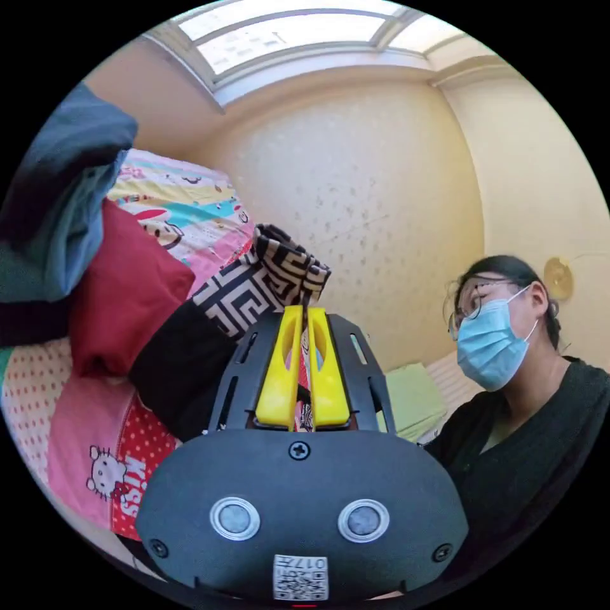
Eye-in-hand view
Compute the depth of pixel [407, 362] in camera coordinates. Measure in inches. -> around 92.1 in
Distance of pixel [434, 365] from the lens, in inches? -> around 95.3 in
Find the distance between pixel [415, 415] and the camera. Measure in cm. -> around 179.2 cm
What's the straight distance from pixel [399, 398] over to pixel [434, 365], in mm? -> around 969 mm
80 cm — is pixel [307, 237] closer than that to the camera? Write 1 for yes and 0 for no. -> 0
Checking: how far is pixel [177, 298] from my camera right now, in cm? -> around 32.9 cm
